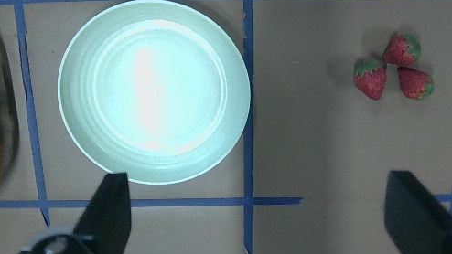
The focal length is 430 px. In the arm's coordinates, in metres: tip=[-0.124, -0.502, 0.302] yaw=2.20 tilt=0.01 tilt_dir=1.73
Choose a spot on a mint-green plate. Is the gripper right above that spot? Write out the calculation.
Mint-green plate: at (155, 81)
Where the gripper would land: (240, 60)
Error right in the image ~ -0.090 m
Error up in the image ~ -0.025 m
Image right, in the arm's axes = (cos(yaw), sin(yaw)) = (cos(2.20), sin(2.20)) = (-0.589, 0.808)
Image up, in the arm's axes = (-sin(yaw), cos(yaw)) = (-0.808, -0.589)
Move = error right * image right + error up * image up = -0.090 * (-0.589, 0.808) + (-0.025) * (-0.808, -0.589) = (0.073, -0.058) m
New position = tip + move = (-0.124, -0.502) + (0.073, -0.058) = (-0.051, -0.560) m
Length of the move = sqrt(0.073**2 + (-0.058)**2) = 0.093 m
Lined up (within 0.02 m)? 0.093 >= 0.02, so no
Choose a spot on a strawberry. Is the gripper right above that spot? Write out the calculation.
Strawberry: at (370, 75)
Where the gripper would land: (240, 60)
Error right in the image ~ 0.131 m
Error up in the image ~ -0.017 m
Image right, in the arm's axes = (cos(yaw), sin(yaw)) = (cos(2.20), sin(2.20)) = (-0.589, 0.808)
Image up, in the arm's axes = (-sin(yaw), cos(yaw)) = (-0.808, -0.589)
Move = error right * image right + error up * image up = 0.131 * (-0.589, 0.808) + (-0.017) * (-0.808, -0.589) = (-0.063, 0.116) m
New position = tip + move = (-0.124, -0.502) + (-0.063, 0.116) = (-0.187, -0.386) m
Length of the move = sqrt((-0.063)**2 + 0.116**2) = 0.132 m
Lined up (within 0.02 m)? 0.132 >= 0.02, so no
